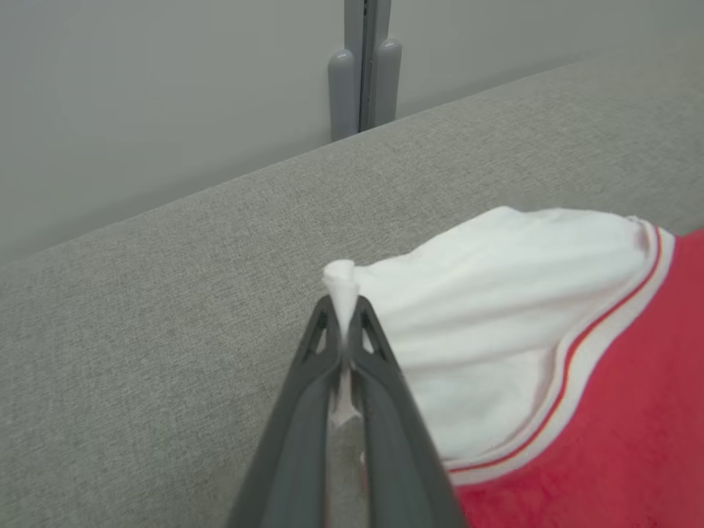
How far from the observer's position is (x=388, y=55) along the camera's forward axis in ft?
1.665

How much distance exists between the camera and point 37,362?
15.7 centimetres

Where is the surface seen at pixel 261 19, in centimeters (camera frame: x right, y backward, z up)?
(-10.0, -39.9, 27.1)

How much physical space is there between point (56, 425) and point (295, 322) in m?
0.109

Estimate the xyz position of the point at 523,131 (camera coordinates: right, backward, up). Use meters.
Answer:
(0.116, -0.241, 0.089)

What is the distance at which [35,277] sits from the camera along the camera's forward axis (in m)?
0.182

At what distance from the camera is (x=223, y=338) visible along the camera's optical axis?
0.160 m

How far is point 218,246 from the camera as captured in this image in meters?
0.190

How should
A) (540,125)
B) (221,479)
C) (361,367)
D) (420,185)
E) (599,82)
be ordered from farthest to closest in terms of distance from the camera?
(599,82), (540,125), (420,185), (221,479), (361,367)

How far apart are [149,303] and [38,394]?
60 millimetres

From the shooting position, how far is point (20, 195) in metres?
0.408

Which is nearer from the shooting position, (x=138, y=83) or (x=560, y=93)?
(x=560, y=93)

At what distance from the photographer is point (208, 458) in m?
0.134

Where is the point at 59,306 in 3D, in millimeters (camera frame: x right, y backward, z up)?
(-146, -172, -21)

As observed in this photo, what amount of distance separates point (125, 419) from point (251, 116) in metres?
0.430

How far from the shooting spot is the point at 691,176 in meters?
0.220

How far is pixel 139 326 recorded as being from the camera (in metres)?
0.165

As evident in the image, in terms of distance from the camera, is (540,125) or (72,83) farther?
(72,83)

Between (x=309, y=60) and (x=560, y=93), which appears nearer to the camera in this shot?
(x=560, y=93)

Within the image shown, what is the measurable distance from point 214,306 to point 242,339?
0.024 metres

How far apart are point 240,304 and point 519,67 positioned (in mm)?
701

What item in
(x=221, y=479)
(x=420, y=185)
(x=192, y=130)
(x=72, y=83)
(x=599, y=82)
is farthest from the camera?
(x=192, y=130)

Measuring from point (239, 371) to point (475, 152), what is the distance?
7.39 inches
